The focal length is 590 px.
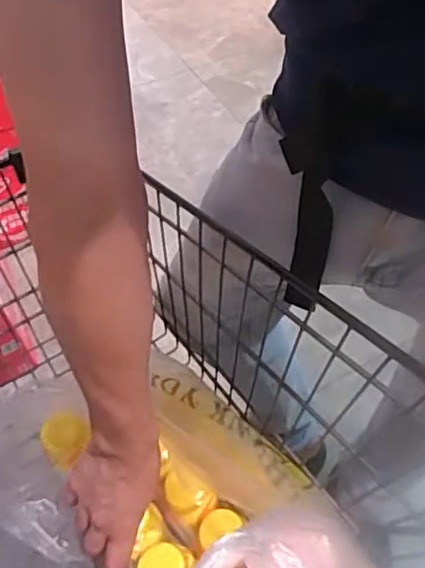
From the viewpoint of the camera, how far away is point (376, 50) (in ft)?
1.13

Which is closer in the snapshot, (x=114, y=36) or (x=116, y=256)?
(x=114, y=36)

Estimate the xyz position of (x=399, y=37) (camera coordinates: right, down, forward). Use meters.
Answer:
(0.109, -0.144, 0.326)

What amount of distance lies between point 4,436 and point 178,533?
24.1 centimetres

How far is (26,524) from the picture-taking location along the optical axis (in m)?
0.61

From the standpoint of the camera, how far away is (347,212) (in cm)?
46.3

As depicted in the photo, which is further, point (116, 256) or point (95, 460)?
point (95, 460)

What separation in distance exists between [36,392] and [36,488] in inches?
4.72

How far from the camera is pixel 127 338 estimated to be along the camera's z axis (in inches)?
17.15

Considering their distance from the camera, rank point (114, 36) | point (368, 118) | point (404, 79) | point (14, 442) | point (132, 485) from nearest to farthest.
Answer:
point (114, 36) → point (404, 79) → point (368, 118) → point (132, 485) → point (14, 442)

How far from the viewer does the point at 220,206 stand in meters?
0.60

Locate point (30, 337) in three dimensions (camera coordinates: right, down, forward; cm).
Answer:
(-23.8, 6.5, 79.7)

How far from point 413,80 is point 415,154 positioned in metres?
0.06

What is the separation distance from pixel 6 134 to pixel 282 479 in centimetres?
107.3

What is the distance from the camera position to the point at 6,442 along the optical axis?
0.72 m

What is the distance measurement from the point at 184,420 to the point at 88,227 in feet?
0.97

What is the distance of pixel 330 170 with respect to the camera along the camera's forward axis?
43.2 centimetres

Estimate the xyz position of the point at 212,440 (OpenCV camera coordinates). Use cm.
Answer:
(0.1, 14.5, 58.7)

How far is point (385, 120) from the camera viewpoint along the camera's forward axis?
38.2 cm

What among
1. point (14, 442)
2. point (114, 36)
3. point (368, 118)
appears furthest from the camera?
point (14, 442)

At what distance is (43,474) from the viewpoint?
2.230ft

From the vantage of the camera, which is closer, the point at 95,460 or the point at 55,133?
the point at 55,133

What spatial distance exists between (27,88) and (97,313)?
0.512 feet
